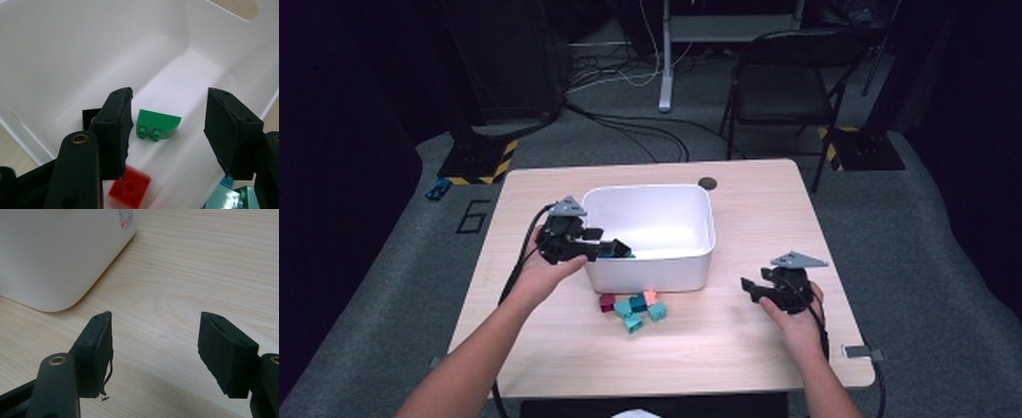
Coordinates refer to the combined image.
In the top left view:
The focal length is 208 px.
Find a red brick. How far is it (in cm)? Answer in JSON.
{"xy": [131, 185], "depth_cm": 20.2}
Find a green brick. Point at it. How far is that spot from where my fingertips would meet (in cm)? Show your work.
Where the fingertips would meet: at (169, 108), depth ≈ 11.4 cm
Green brick: at (157, 125), depth ≈ 22.7 cm
Ahead = object depth − fingertip depth = 22.7 − 11.4 = 11.3 cm
Right of the fingertips ≈ -0.4 cm
Down from the fingertips ≈ 2.5 cm
Total distance = √(ahead² + right² + down²) = √(11.3² + (-0.4)² + 2.5²) = 11.6 cm
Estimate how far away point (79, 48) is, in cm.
22.8
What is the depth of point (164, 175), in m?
0.230
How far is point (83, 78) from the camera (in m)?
0.261
